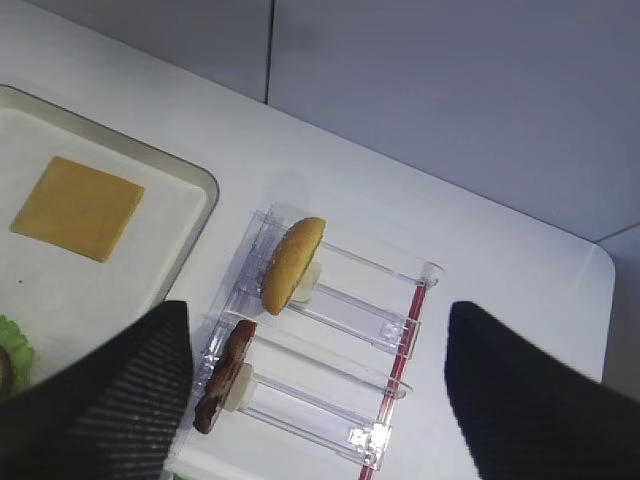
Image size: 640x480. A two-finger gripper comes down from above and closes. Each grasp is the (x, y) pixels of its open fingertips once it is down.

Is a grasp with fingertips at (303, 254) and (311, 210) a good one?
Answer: No

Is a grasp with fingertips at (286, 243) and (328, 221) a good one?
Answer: No

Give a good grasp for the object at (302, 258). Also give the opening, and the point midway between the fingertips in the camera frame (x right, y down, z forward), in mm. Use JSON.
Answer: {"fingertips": [[261, 249], [316, 278]], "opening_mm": 54, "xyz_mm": [-29, 34, 420]}

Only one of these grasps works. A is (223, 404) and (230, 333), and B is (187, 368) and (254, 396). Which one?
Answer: B

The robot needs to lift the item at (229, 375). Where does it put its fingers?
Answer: [[202, 363], [247, 381]]

